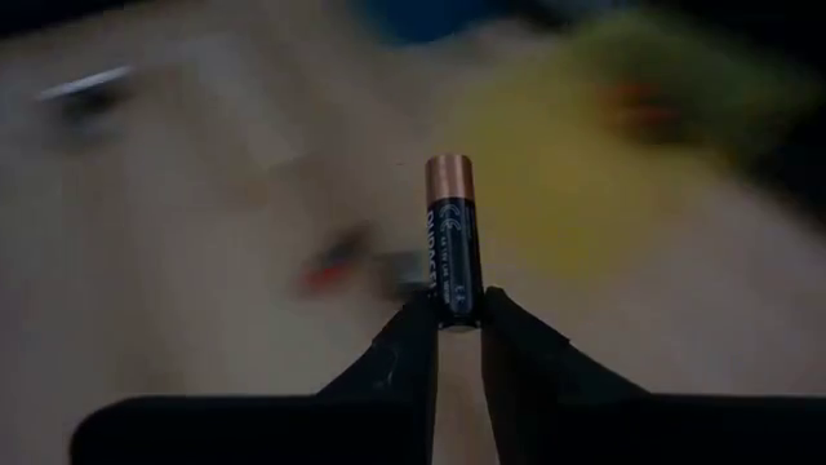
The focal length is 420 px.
Q1. Estimate the dark AA battery's real width, not how big it looks in the image.
A1. About 12 mm across.

Q2. The dark AA battery is how far from the camera?
A2. Maybe 97 mm.

